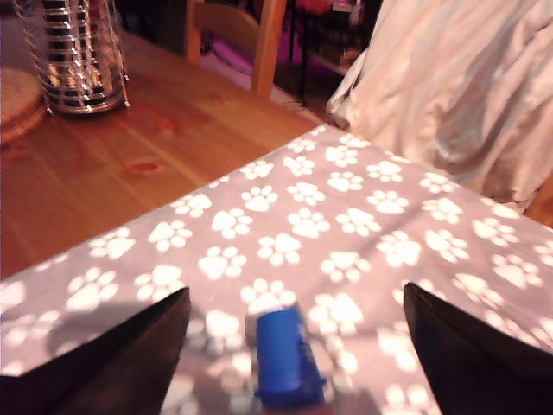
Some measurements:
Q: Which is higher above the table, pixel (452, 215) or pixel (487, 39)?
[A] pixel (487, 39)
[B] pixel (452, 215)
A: A
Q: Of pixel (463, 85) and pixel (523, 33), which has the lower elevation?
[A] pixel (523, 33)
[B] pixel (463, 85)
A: B
